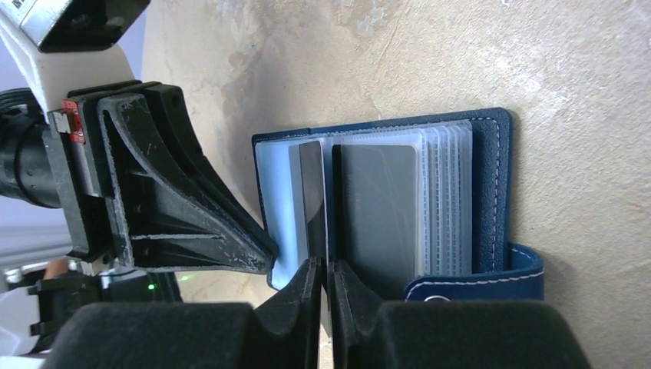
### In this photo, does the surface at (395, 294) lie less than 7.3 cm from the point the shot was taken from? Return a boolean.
False

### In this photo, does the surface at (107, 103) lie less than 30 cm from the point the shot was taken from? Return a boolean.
True

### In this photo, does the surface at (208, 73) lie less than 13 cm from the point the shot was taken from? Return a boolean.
False

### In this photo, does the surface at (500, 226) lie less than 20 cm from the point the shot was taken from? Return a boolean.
True

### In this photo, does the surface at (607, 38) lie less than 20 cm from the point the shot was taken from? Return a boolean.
True

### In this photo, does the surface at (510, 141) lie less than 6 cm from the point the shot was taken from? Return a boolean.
False

